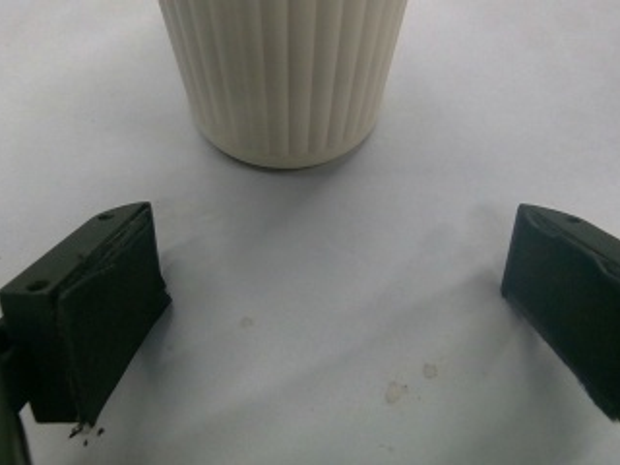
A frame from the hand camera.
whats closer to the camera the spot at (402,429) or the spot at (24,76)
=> the spot at (402,429)
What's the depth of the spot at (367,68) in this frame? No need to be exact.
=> 10 centimetres
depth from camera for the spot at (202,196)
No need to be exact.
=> 11 centimetres
